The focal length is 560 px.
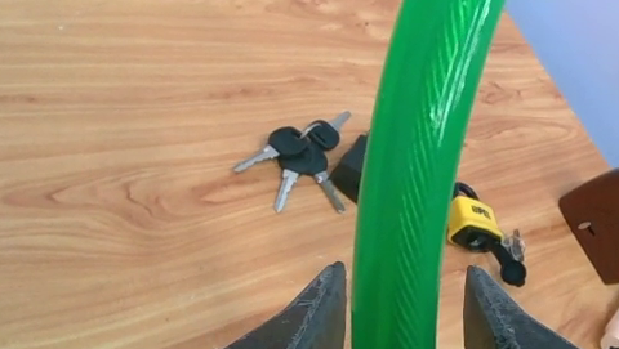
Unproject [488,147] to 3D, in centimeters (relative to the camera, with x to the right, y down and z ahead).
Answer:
(18.8, -2.9, 56.8)

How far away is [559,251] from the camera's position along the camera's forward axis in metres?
0.527

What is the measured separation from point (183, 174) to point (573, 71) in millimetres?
623

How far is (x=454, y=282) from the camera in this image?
43.7 centimetres

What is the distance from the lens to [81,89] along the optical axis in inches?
15.28

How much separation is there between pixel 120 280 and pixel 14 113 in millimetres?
117

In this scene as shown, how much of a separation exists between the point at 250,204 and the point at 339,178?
2.96 inches

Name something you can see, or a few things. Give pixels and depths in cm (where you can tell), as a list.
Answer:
- yellow padlock (473, 222): 44.7 cm
- cable (428, 132)

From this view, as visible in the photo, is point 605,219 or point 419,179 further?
point 605,219

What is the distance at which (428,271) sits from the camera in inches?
3.22

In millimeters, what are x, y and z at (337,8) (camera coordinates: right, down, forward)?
(30, -167, 578)

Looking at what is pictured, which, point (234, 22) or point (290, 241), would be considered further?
point (234, 22)

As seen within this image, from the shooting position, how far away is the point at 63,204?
1.112 ft

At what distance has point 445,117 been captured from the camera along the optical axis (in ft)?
0.245

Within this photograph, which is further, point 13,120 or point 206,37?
point 206,37

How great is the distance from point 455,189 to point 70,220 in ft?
0.981

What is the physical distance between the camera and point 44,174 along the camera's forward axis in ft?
1.130

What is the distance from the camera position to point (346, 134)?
478mm
